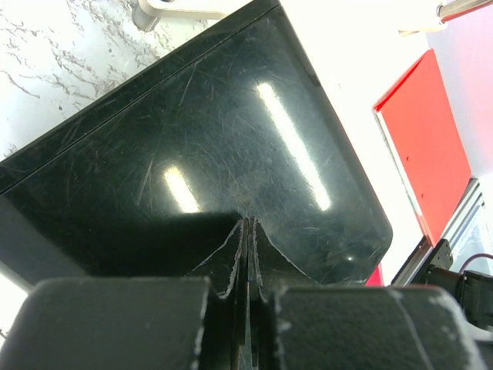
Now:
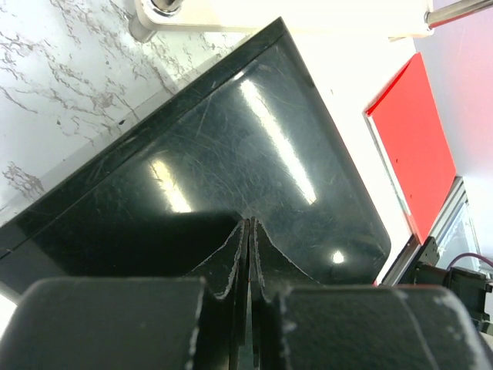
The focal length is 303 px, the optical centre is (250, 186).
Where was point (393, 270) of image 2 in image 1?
[403, 272]
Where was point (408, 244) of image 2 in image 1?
[420, 246]
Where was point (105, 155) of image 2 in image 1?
[82, 115]
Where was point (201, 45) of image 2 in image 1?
hidden
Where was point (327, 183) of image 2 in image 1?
[322, 163]
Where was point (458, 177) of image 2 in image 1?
[474, 179]
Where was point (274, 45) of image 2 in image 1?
[265, 17]
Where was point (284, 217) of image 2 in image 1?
[275, 195]
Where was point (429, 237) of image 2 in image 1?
[442, 239]
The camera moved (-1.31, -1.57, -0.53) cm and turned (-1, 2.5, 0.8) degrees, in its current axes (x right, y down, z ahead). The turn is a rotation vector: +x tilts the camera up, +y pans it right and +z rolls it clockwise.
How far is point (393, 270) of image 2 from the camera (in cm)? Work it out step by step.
Same point in image 1: (403, 272)
Lens distortion: small
With the camera's turn undone = (403, 272) rotated by (1, -2.5, -0.8) degrees = (387, 263)
Parallax in y = 263 − 270 = -7 px, too small to triangulate
Estimated depth ≈ 61.6 cm
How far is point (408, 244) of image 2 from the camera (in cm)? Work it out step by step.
Same point in image 1: (420, 246)
Lens distortion: small
With the camera's turn undone = (420, 246) rotated by (1, -2.5, -0.8) degrees = (403, 237)
Parallax in y = 237 − 244 = -7 px, too small to triangulate
Estimated depth ≈ 63.4 cm
